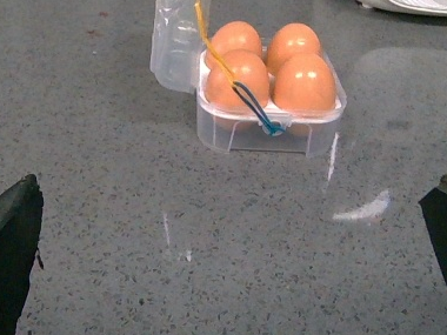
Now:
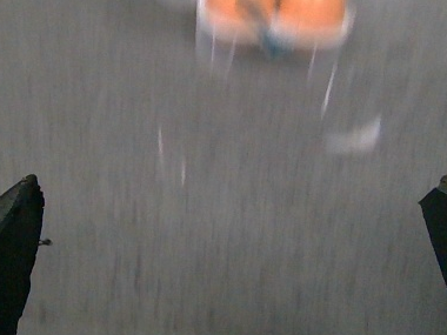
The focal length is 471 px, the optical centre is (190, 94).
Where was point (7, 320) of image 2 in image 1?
on the gripper
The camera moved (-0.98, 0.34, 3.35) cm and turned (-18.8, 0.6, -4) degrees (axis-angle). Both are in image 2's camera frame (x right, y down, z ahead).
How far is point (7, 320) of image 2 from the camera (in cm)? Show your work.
Match in image 1: it moves with the camera, so can't triangulate
Depth ~ 8.5 cm
